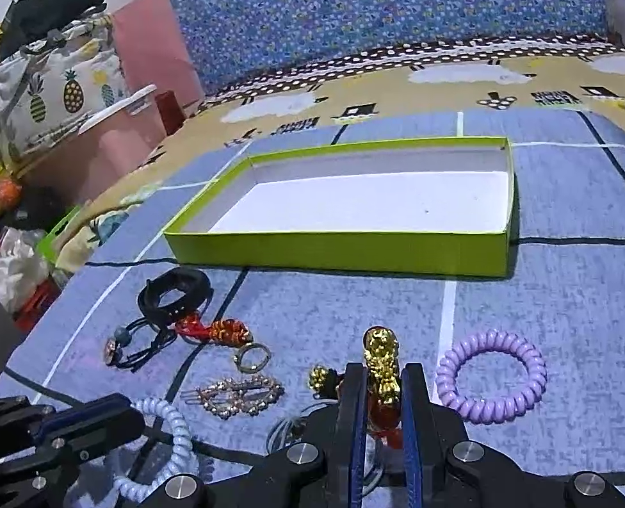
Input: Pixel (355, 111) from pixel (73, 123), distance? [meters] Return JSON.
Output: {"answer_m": 0.848}
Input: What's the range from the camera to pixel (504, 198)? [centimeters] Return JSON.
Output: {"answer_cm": 28.3}
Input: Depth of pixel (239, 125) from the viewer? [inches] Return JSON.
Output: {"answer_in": 39.1}
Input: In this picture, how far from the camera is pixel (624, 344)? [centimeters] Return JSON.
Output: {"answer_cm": 15.0}
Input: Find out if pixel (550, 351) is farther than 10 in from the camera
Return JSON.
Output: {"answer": false}
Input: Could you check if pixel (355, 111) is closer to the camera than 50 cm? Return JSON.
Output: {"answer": false}
